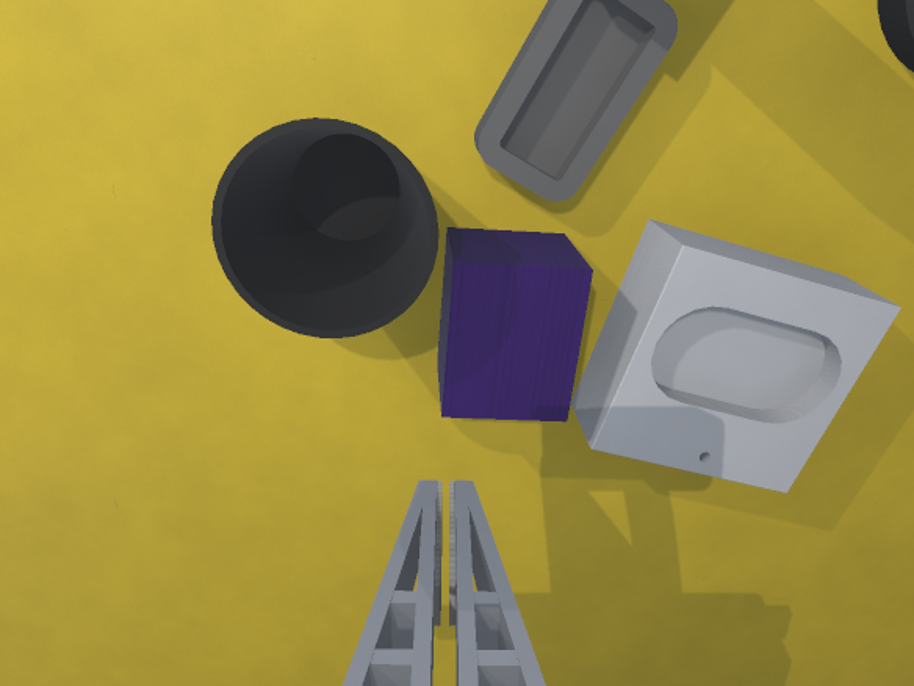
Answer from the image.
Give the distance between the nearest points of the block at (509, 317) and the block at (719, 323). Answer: roughly 2.0 centimetres
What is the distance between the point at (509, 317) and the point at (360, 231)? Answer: roughly 8.1 centimetres
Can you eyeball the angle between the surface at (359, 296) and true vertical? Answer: roughly 9 degrees
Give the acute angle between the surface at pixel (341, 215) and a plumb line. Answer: roughly 90 degrees
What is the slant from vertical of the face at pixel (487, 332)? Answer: roughly 90 degrees
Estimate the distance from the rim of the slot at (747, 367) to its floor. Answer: roughly 1.3 centimetres
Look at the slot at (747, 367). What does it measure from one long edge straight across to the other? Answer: roughly 4.7 centimetres
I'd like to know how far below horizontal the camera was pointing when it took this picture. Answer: roughly 65 degrees
